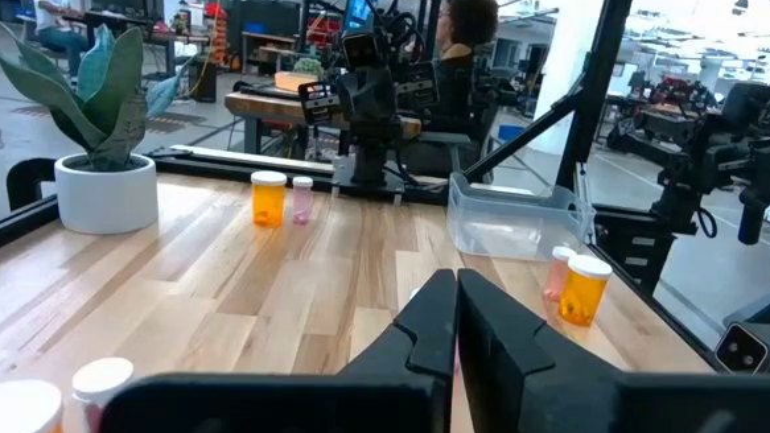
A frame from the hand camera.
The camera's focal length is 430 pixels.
1. From the wrist camera view, how far is the round white cap near 28,398 from the fingertips?
240 mm
